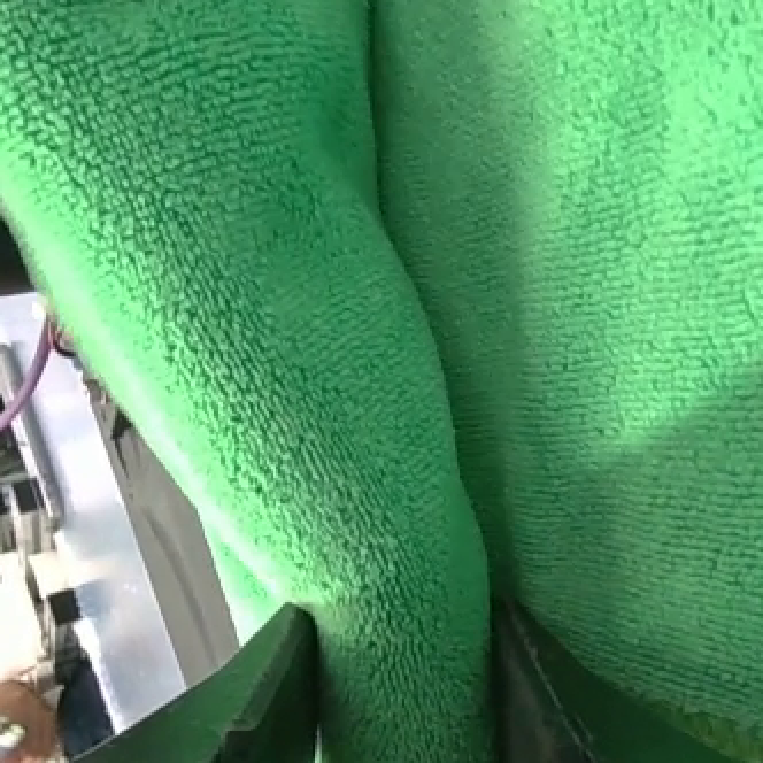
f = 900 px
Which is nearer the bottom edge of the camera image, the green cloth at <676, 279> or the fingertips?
the fingertips
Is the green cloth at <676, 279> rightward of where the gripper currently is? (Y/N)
Y
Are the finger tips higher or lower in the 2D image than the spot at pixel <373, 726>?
higher
